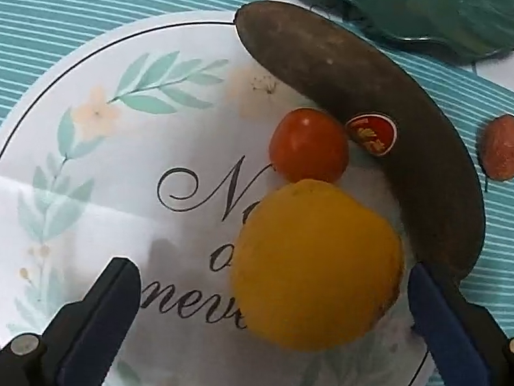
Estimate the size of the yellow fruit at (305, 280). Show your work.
Physical span ~ 4.7 cm
Edge pixels: (266, 339), (359, 203)
Span in pixels = sqrt((359 - 266)**2 + (339 - 203)**2) = 165 px
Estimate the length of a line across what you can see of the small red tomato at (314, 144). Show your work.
Physical span ~ 2.8 cm
Edge pixels: (270, 144), (347, 145)
Span in pixels = sqrt((347 - 270)**2 + (145 - 144)**2) = 77 px
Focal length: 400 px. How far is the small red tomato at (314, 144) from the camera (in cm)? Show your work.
Distance = focal length * physical span / span in pixels = 400 * 2.8 / 77 = 14.5 cm
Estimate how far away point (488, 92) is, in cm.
19.7
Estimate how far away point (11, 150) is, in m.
0.133
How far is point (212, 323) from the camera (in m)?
0.132
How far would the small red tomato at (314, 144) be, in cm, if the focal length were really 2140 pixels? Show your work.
Distance = focal length * physical span / span in pixels = 2140 * 2.8 / 77 = 77.8 cm
